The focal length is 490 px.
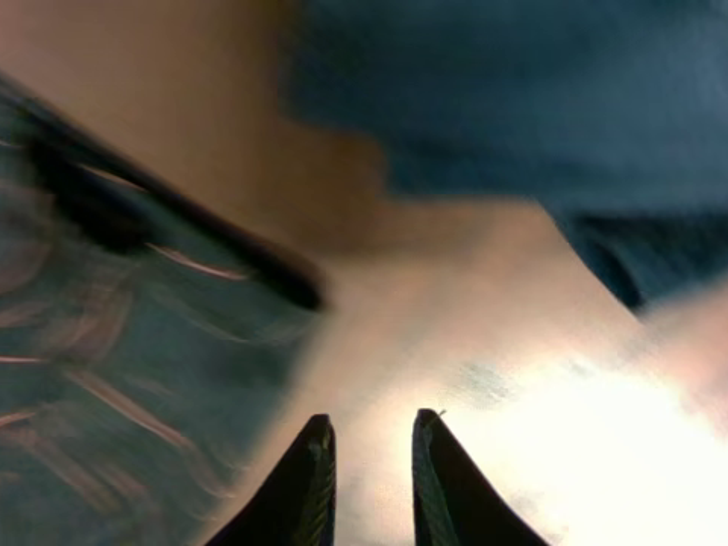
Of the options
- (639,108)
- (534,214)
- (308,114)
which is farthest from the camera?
(534,214)

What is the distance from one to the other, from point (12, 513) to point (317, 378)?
0.14m

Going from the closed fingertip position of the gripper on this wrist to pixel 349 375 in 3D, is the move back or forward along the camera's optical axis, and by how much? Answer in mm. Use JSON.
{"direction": "forward", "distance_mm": 63}

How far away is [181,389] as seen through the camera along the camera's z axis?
168mm

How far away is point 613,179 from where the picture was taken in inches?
3.93

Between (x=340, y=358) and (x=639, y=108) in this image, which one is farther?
(x=340, y=358)

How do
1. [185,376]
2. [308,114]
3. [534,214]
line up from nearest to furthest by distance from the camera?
[308,114], [534,214], [185,376]

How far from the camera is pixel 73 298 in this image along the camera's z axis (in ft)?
0.55

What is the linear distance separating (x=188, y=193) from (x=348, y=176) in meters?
0.05

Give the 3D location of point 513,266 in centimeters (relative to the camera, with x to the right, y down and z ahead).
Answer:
(4.4, -0.2, 14.4)

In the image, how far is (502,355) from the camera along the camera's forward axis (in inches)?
5.86

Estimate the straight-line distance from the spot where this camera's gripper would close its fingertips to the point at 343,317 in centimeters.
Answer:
6.4

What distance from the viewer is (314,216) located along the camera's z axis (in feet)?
0.49

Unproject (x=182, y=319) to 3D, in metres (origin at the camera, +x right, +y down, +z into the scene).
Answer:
(-0.060, 0.015, 0.163)

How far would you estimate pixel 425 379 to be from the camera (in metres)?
0.15

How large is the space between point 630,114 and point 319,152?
0.274ft

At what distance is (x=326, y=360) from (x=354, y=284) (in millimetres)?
27

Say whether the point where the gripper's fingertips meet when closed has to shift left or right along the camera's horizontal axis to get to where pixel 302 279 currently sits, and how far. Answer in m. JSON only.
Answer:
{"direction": "left", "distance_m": 0.020}

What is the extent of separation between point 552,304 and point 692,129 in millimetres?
63

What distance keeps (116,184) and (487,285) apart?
122 millimetres

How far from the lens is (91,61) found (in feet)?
0.50

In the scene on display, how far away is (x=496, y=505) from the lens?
0.06 m

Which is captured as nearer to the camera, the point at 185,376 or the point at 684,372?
the point at 684,372

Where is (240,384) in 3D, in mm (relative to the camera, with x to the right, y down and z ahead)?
(-41, 37, 164)

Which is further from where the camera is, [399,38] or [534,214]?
[534,214]

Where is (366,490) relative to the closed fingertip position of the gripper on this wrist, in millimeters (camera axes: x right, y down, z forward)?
(0, 38, 69)

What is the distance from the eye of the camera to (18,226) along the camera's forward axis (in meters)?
0.17
